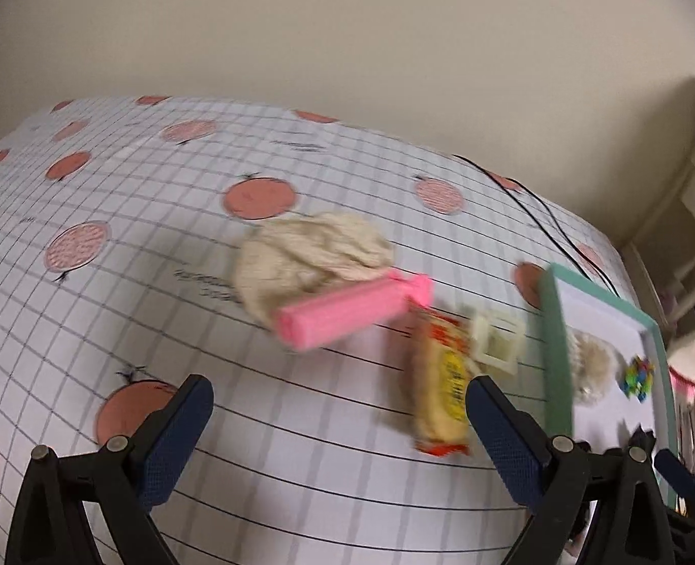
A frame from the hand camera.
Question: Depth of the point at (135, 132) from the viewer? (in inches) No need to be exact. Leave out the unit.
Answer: 13

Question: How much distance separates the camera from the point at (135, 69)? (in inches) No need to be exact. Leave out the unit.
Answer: 15

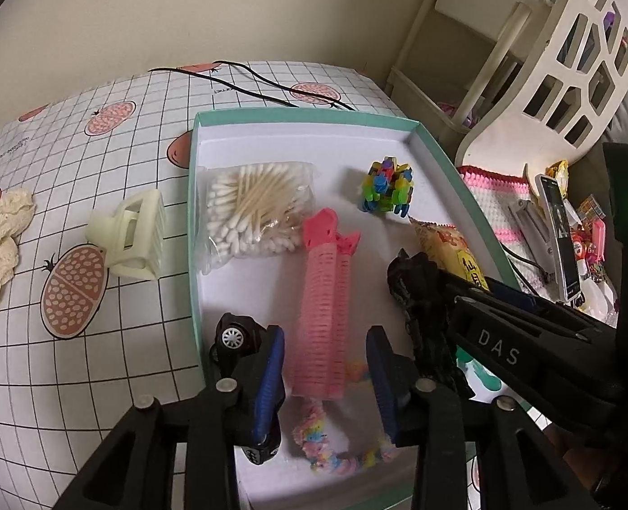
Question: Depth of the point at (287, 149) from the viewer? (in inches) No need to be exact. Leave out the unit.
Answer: 9

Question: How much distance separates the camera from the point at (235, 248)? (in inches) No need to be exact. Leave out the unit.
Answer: 6

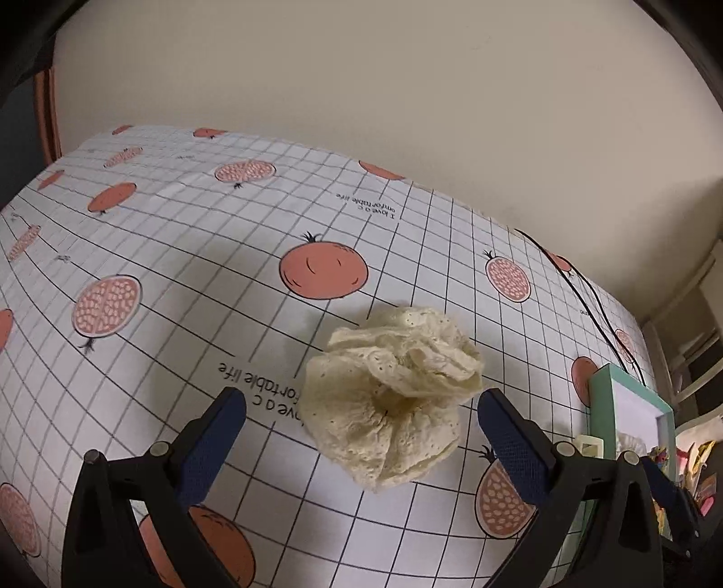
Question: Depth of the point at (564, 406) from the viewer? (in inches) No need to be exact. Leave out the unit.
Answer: 7

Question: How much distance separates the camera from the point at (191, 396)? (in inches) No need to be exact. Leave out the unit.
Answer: 5

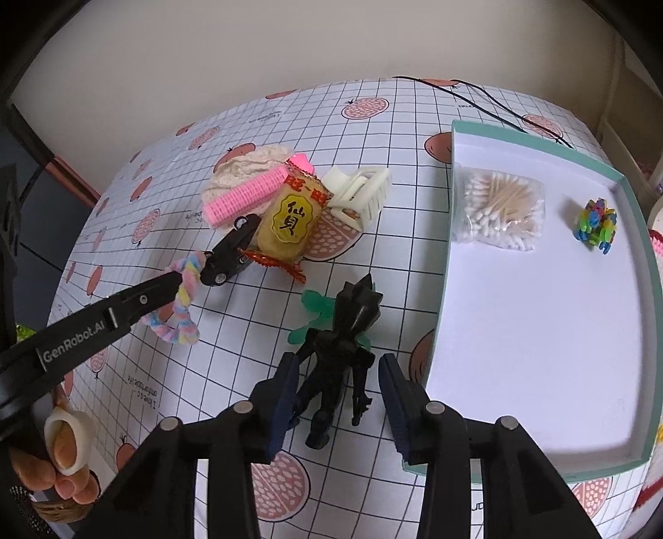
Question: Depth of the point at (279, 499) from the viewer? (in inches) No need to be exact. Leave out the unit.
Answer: 5

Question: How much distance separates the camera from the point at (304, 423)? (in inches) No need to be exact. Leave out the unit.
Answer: 6

